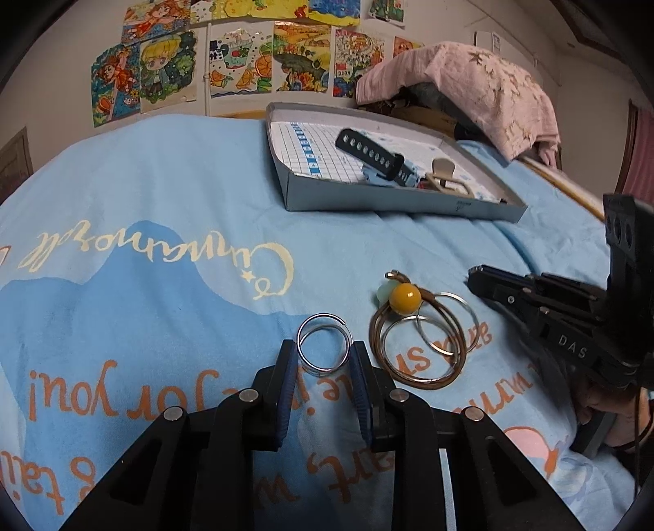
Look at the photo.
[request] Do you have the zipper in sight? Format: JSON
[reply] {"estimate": false}
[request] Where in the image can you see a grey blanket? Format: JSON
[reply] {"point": null}
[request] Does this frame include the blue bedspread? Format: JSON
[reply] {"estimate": true}
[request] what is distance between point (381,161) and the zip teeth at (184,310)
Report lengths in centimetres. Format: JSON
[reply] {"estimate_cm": null}
